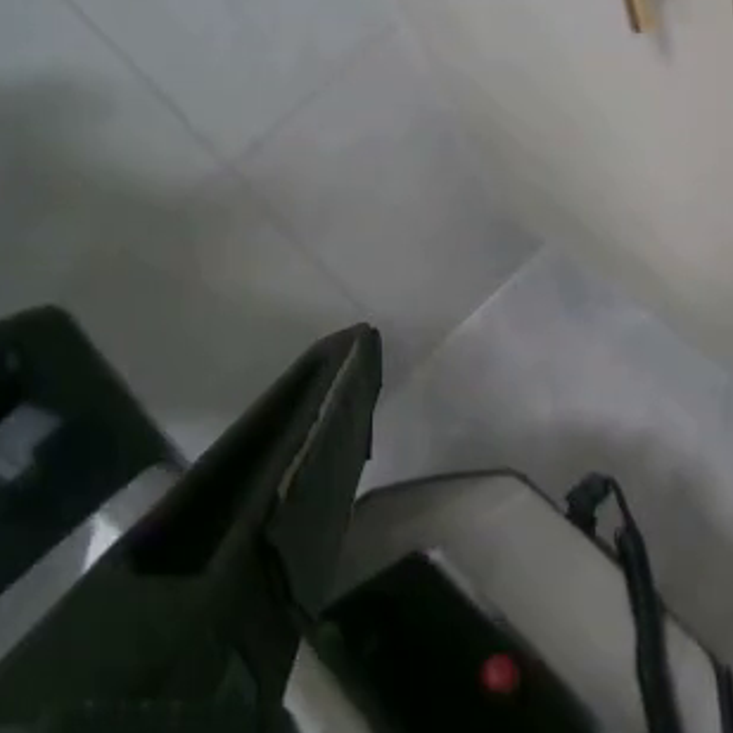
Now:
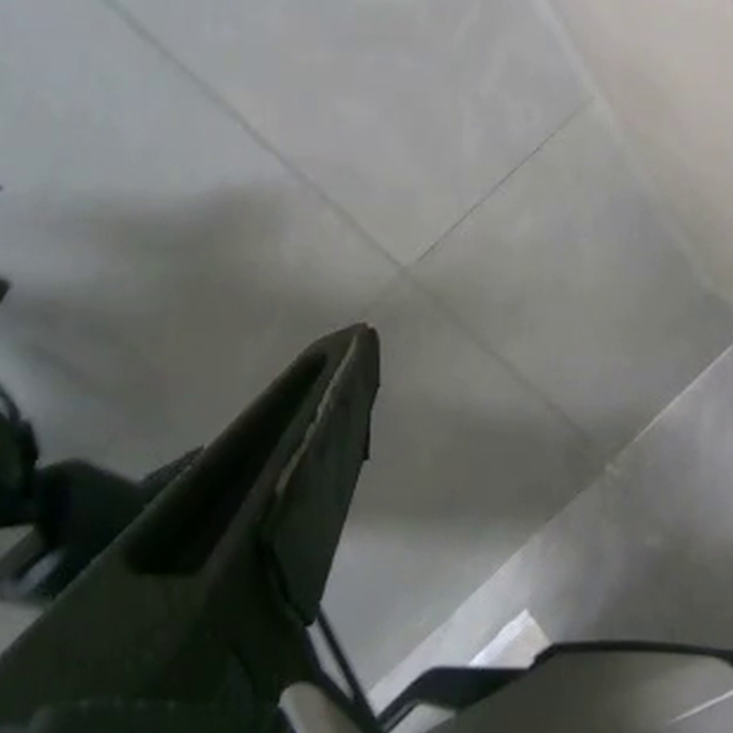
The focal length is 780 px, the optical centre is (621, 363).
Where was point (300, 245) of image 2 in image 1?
[127, 132]
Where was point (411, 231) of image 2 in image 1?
[234, 128]
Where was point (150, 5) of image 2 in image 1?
out of view
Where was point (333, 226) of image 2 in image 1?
[160, 116]
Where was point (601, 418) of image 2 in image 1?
[408, 325]
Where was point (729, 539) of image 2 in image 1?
[523, 423]
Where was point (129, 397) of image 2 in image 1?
out of view
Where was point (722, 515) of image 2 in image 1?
[517, 405]
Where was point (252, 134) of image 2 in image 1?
[87, 19]
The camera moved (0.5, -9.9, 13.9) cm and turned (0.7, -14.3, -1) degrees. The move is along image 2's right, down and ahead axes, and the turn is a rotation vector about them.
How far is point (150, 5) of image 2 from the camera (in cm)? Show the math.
In image 1: out of view, so can't triangulate
Estimated depth ≈ 43.1 cm
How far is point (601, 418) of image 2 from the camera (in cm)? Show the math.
In image 1: (408, 325)
Lens distortion: small
Without the rotation = (408, 325) rotated by (-0.7, 14.3, 1) degrees = (608, 334)
Shift in y = 334 - 418 = -84 px
Pixels from centre = 334 - 363 = -29 px
Depth = (focal length * move down - pixels from centre * move ahead) / shift = (780 * (-9.9) - (-29) * 13.9) / (-84) = (-7722 - (-403.1)) / (-84) = -7318.9 / (-84) = 87.1 cm
